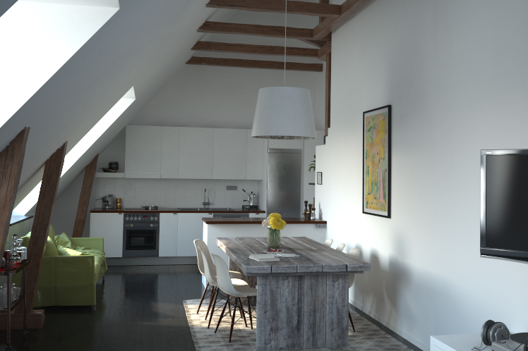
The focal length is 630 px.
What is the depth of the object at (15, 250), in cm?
546.5
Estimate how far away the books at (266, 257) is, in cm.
570.7
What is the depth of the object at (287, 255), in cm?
597.2
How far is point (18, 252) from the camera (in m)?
5.698
